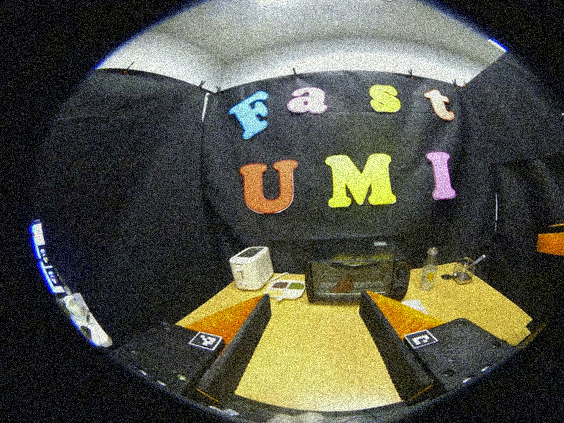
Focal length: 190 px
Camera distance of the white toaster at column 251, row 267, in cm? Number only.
69.1
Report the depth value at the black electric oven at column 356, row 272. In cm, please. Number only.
50.1
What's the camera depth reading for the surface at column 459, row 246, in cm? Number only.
65.2
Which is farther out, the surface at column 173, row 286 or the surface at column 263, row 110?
surface at column 263, row 110
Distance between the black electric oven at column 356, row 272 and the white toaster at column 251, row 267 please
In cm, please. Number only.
39.0
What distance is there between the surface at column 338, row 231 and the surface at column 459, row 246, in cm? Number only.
70.7
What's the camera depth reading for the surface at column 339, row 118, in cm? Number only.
84.6
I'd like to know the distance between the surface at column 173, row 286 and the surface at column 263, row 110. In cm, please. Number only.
118.5
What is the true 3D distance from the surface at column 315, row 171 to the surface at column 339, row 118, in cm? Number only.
35.8
